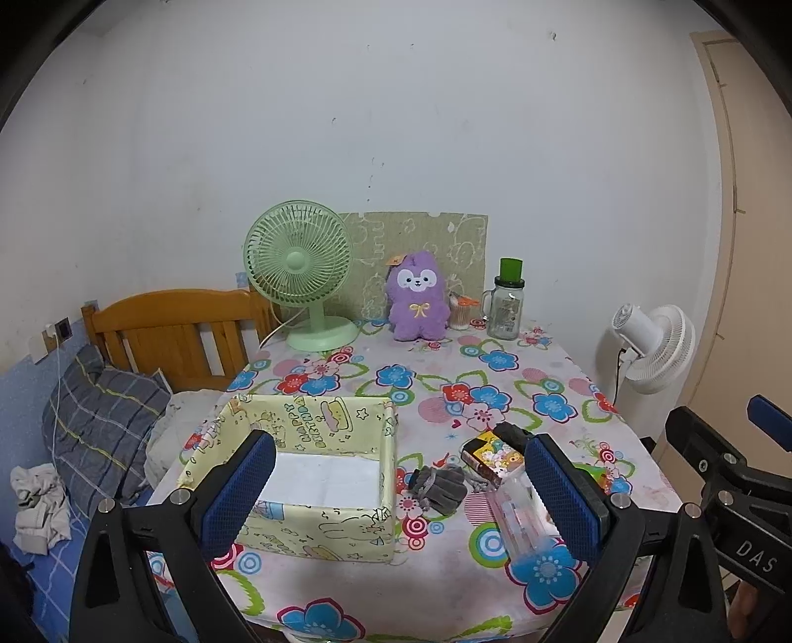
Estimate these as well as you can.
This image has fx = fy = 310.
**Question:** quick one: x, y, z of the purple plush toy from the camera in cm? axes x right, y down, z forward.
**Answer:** (4.0, -13.9, 68.6)

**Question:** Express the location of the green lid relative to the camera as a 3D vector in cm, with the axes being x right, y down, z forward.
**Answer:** (24.7, -17.5, 63.0)

